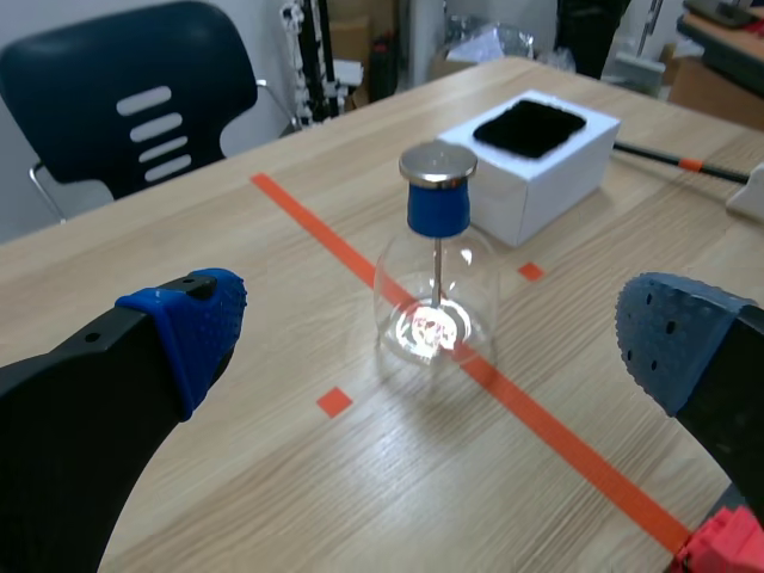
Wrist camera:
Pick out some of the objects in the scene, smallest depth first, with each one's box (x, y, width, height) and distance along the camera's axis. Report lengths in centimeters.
- clear glass jar: [375, 142, 124, 223], 30.7 cm
- white box: [438, 91, 182, 156], 42.3 cm
- black rod: [614, 142, 136, 43], 49.7 cm
- dark blue chair: [0, 1, 267, 221], 91.2 cm
- cardboard box: [668, 57, 96, 73], 94.9 cm
- cardboard box: [329, 16, 42, 70], 224.3 cm
- clear plastic bag: [446, 16, 88, 47], 225.7 cm
- cardboard box: [429, 49, 47, 32], 230.9 cm
- cardboard box: [345, 86, 25, 26], 231.5 cm
- clear plastic bag: [538, 48, 39, 25], 235.2 cm

